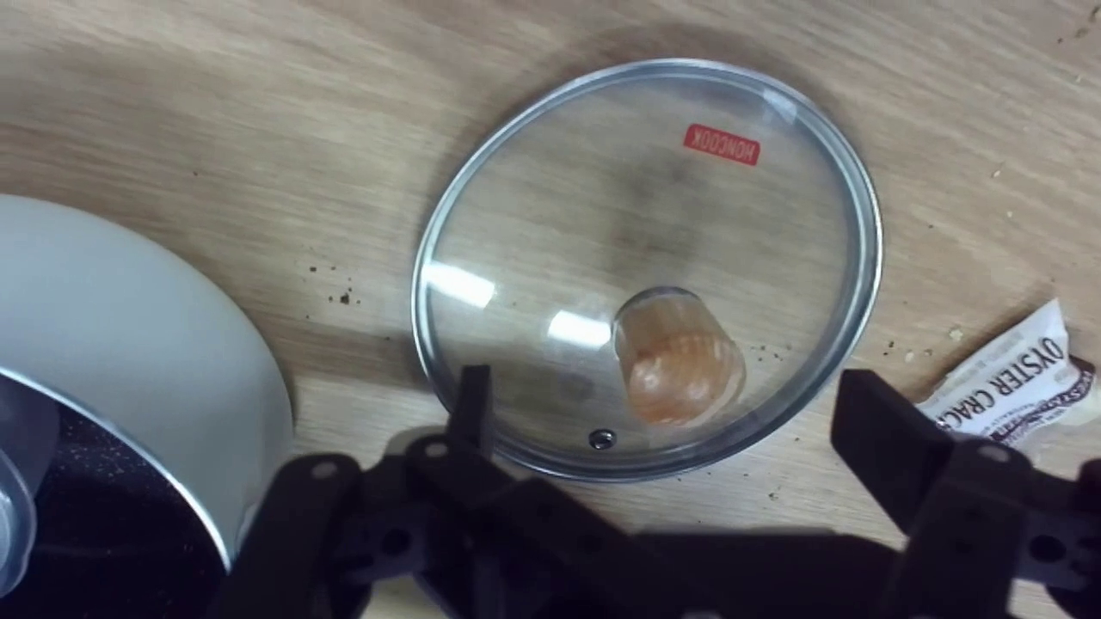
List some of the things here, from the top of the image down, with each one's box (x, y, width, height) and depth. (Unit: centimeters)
- glass pot lid: [412, 58, 470, 423]; 23.2 cm
- white pot: [0, 195, 292, 372]; 16.2 cm
- oyster cracker packet: [916, 299, 185, 148]; 25.9 cm

